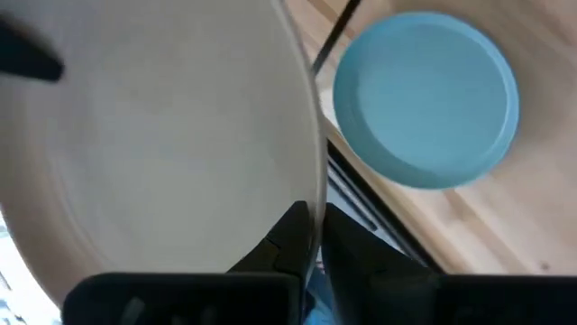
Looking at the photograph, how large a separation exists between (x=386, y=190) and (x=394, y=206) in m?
0.025

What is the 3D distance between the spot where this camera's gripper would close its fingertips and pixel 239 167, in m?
0.046

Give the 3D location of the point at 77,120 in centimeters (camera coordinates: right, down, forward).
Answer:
(-12.2, -2.6, 16.7)

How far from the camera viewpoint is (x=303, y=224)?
0.276 feet

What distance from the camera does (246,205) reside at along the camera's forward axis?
0.137 metres

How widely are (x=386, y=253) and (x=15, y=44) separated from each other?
199 millimetres

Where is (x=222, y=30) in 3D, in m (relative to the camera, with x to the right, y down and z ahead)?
(-0.026, -0.052, 0.112)

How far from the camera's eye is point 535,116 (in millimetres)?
242

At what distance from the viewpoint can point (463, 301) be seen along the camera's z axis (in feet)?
0.117

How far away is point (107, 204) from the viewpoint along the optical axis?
17.3 centimetres

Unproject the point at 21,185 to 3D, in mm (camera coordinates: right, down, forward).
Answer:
(-158, 12, 170)

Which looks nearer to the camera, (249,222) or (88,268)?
(249,222)

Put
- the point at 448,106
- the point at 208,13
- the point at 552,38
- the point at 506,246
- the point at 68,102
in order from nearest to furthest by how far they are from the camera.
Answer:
the point at 208,13
the point at 68,102
the point at 552,38
the point at 448,106
the point at 506,246

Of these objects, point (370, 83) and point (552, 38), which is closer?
point (552, 38)

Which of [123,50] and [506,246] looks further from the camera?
[506,246]

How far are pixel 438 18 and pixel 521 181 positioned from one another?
16.9 centimetres

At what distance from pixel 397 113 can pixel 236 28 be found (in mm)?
260

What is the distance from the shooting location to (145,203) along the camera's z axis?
165 mm

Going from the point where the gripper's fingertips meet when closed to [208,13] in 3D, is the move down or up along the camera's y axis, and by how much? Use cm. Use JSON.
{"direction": "up", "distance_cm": 7.8}

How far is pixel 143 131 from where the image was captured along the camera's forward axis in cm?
15.5

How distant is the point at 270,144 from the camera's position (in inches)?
4.72

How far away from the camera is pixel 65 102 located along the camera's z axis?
6.47 inches

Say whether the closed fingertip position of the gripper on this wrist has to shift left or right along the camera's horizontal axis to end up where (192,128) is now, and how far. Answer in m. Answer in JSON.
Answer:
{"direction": "left", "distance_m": 0.057}

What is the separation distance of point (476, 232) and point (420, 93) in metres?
0.172

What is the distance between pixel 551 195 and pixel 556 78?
10.7 centimetres

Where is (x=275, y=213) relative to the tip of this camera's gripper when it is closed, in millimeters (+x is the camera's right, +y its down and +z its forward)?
(-17, 2, 18)

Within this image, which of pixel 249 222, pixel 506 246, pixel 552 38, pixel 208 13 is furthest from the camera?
pixel 506 246
